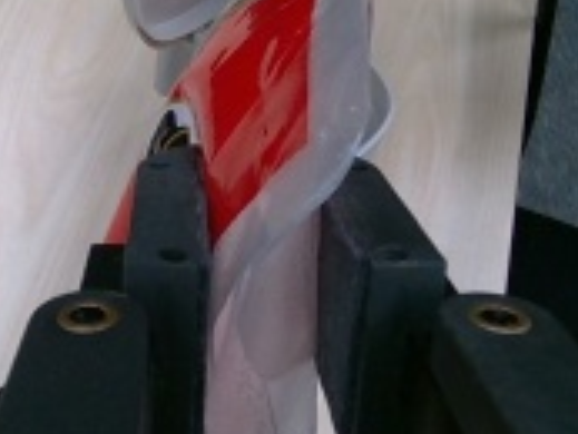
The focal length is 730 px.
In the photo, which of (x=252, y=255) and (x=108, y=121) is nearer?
(x=252, y=255)

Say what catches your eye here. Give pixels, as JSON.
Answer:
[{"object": "pouch", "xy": [282, 95]}]

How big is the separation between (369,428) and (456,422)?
1.5cm

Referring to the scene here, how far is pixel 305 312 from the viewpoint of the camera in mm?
102

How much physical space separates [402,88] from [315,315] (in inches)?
13.31

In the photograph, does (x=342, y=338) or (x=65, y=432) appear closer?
(x=65, y=432)

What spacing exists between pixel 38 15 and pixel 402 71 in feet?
0.702

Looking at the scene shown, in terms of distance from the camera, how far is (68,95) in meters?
0.391

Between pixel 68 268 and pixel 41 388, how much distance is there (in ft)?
0.991

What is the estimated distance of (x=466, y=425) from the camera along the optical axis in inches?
2.85

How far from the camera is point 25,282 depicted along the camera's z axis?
0.347 meters

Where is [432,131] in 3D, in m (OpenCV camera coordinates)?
(0.078, -0.047, 0.416)

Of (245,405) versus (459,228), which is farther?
(459,228)

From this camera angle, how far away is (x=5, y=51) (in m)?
0.395

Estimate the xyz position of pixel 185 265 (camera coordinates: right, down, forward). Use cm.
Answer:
(-1.2, 0.6, 8.4)

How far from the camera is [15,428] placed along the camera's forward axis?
0.194 ft

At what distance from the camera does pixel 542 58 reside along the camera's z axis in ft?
1.503

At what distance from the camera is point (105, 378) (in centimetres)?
6.7
